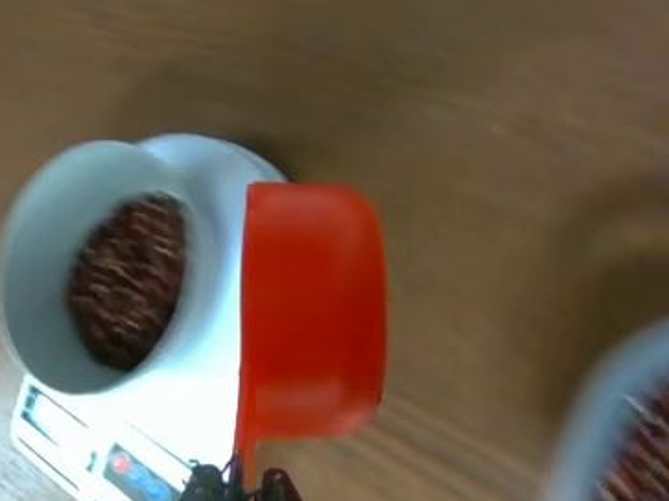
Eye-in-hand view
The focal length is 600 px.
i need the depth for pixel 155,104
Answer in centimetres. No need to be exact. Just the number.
38

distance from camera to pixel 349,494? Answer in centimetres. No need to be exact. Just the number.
29

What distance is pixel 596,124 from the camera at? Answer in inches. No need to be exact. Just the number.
11

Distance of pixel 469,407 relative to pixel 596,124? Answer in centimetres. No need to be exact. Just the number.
14

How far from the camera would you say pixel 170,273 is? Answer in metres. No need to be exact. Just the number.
0.29

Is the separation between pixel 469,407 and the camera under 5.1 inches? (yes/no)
no

